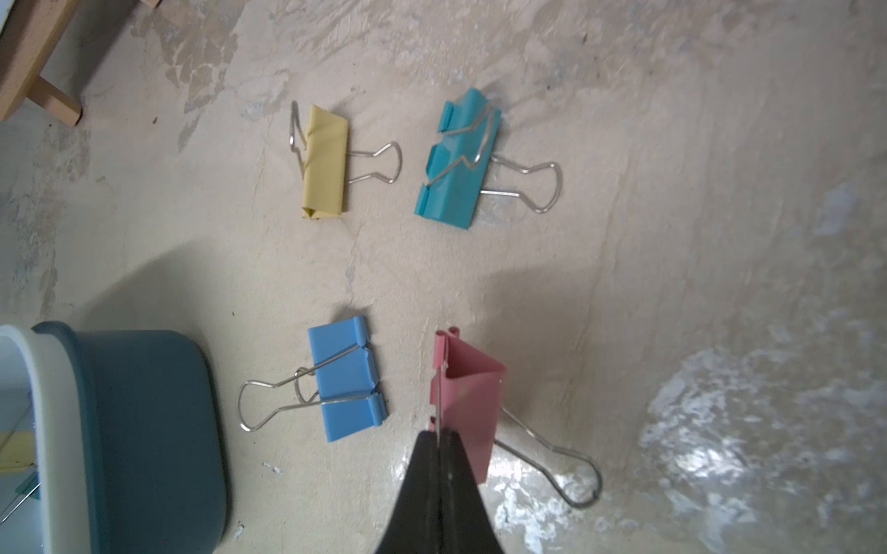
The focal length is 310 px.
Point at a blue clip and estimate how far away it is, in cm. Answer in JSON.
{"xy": [460, 156], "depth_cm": 12.9}
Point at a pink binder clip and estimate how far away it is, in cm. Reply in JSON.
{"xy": [466, 420], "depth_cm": 9.9}
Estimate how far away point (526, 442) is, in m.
0.131
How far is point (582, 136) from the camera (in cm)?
12.8
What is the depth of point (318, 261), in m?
0.182
